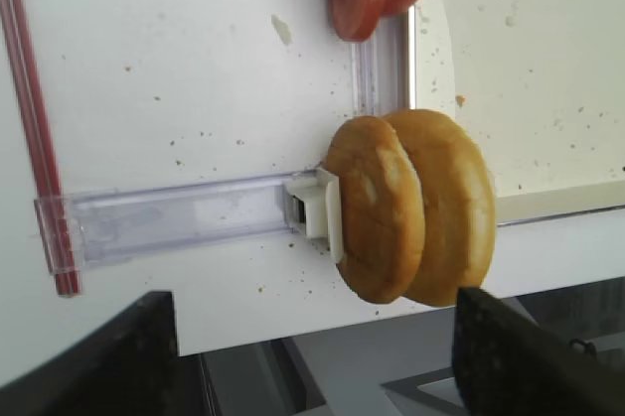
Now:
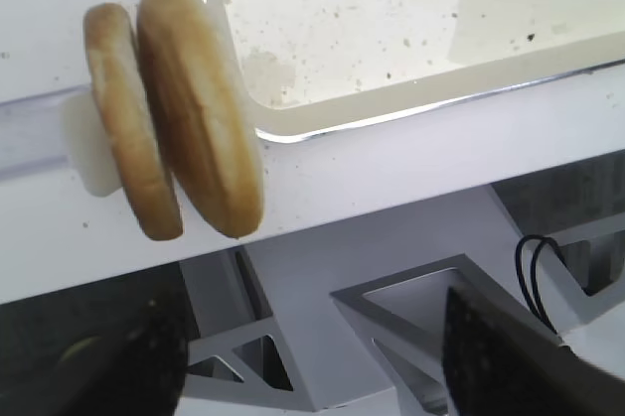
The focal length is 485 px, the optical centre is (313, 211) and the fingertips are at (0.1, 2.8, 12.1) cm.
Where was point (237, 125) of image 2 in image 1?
[492, 216]
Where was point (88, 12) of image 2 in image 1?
[362, 121]
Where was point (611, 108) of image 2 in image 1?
out of view
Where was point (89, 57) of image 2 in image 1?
[377, 154]
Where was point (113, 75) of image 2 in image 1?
[404, 170]
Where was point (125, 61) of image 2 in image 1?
[407, 160]
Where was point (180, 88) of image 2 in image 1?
[434, 184]
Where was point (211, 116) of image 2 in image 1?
[476, 207]
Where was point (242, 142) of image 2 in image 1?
[493, 229]
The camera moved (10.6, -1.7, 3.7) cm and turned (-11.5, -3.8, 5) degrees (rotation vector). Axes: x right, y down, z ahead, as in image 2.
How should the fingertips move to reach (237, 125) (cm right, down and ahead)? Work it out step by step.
Same point in image 1: (492, 216)
Lens distortion: small
With the camera's turn undone = (492, 216) rotated by (11.5, 3.8, -5) degrees = (529, 98)
Disparity in x = 529 − 237 = 292 px
Pixels from centre = 529 − 313 = 216 px
Depth = (focal length × move right − pixels from centre × move ahead) / disparity = (485 × 10.6 − 216 × 3.7) / 292 = (5141 − 799.2) / 292 = 4341.8 / 292 = 14.9 cm
Right of the camera = (x − centre x) × depth / focal length = (237 − 313) × 14.9 / 485 = -2.3 cm
Down from the camera = (y − centre y) × depth / focal length = (125 − 211) × 14.9 / 485 = -2.6 cm
Offset = (right, down, depth) − fingertips = (-2.3, -2.6, 14.9) − (0.1, 2.8, 12.1) = (-2.4, -5.4, 2.8) cm
Between the fingers? no
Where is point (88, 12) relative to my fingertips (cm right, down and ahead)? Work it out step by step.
Same point in image 1: (362, 121)
Lens distortion: small
With the camera's turn undone = (362, 121) rotated by (11.5, 3.8, -5) degrees = (386, 8)
Disparity in x = 386 − 88 = 298 px
Pixels from centre = 386 − 313 = 73 px
Depth = (focal length × move right − pixels from centre × move ahead) / disparity = (485 × 10.6 − 73 × 3.7) / 298 = (5141 − 270.1) / 298 = 4870.9 / 298 = 16.3 cm
Right of the camera ≈ -7.4 cm
Down from the camera ≈ -6.6 cm
Offset = (right, down, depth) − fingertips = (-7.4, -6.6, 16.3) − (0.1, 2.8, 12.1) = (-7.5, -9.4, 4.2) cm
Between the fingers? no
